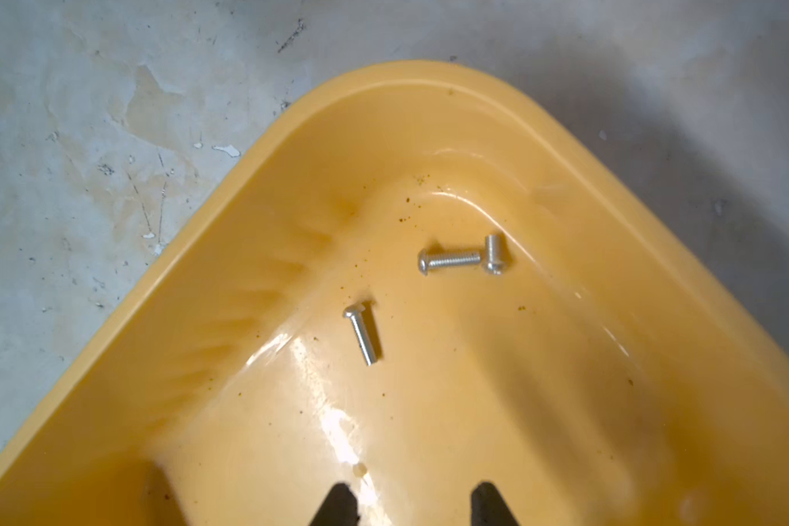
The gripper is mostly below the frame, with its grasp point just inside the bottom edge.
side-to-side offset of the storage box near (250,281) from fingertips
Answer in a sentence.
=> The lateral offset of the storage box near (250,281) from the gripper fingertips is 2.2 in left.
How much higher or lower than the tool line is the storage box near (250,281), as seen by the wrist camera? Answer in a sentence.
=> The up/down move of the end effector in its own frame that lines it up with the storage box near (250,281) is 1.1 in up.
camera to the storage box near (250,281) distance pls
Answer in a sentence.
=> The camera is separated from the storage box near (250,281) by 5.5 in.
